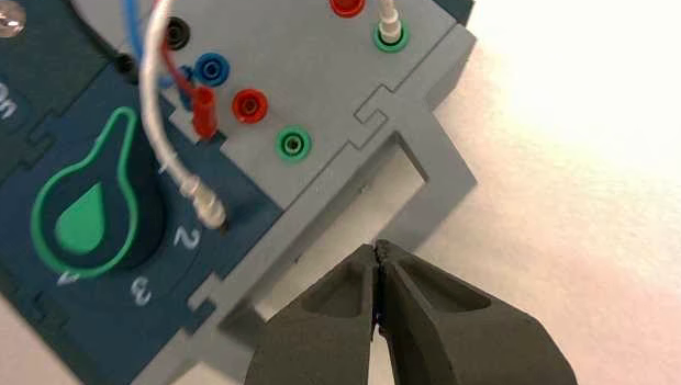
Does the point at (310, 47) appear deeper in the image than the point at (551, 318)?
Nope
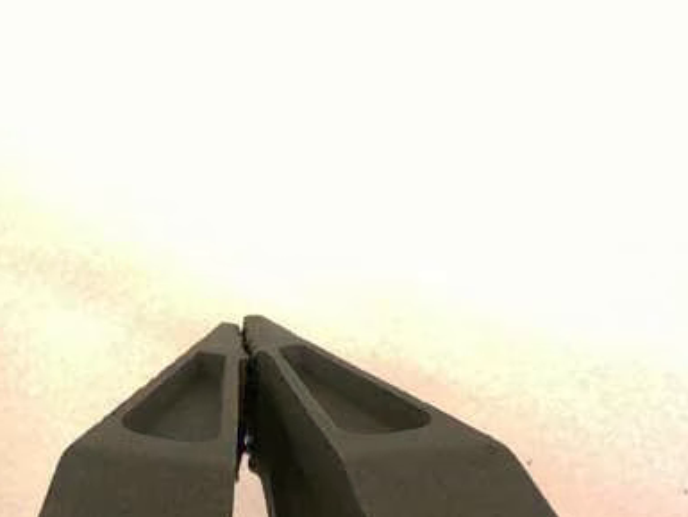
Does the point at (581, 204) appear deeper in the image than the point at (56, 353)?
Yep
